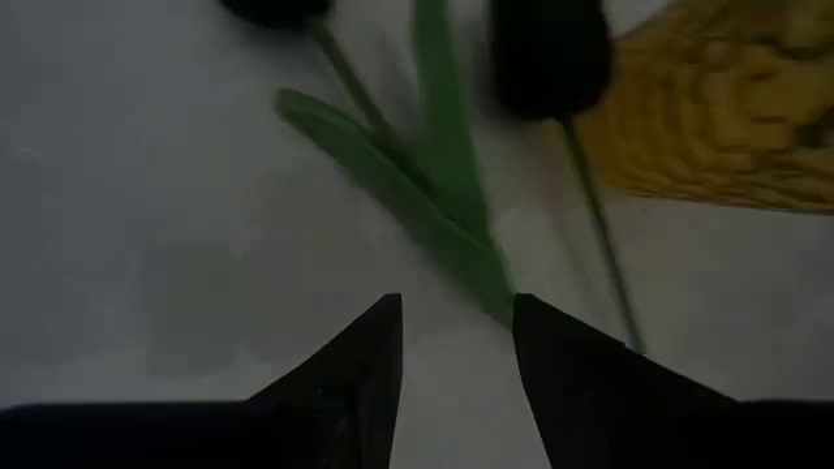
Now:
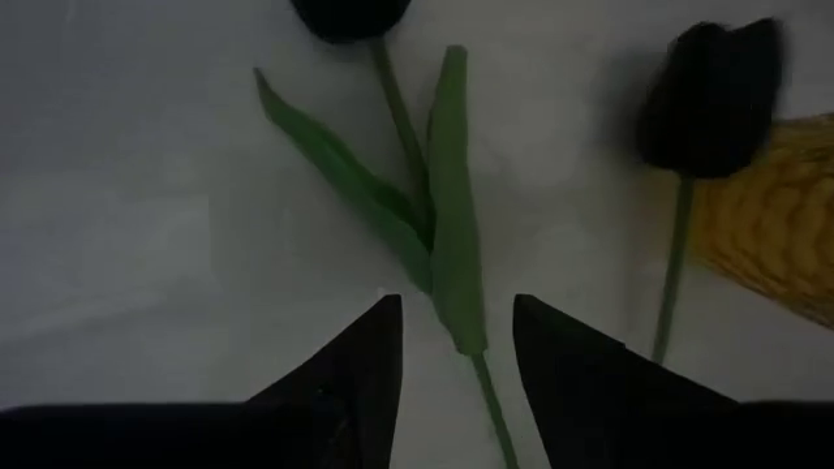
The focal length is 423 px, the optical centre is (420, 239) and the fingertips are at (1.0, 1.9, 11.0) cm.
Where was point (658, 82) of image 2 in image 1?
[492, 39]
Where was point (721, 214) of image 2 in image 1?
[613, 140]
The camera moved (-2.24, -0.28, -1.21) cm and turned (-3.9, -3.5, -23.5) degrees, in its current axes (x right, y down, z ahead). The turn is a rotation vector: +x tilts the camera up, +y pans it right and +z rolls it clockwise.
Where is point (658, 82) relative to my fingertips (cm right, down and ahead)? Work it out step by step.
In image 1: (492, 39)
Lens distortion: small
Corrected for the turn = (492, 39) rotated by (3.9, 3.5, 23.5) degrees = (605, 53)
Parallax in x = 605 - 658 = -53 px
Pixels from centre = 605 - 420 = 185 px
Depth = (focal length * move right - pixels from centre * move ahead) / parallax = (423 * (-2.24) - 185 * (-1.21)) / (-53) = (-947.52 - (-223.85)) / (-53) = -723.67 / (-53) = 13.7 cm
Right of the camera = (x - centre x) * depth / focal length = (658 - 420) * 13.7 / 423 = 7.7 cm
Down from the camera = (y - centre y) * depth / focal length = (82 - 239) * 13.7 / 423 = -5.1 cm
Offset = (right, down, depth) - fingertips = (7.7, -5.1, 13.7) - (1.0, 1.9, 11.0) = (6.7, -7.0, 2.7) cm
Would the fingertips close on that exact spot? no
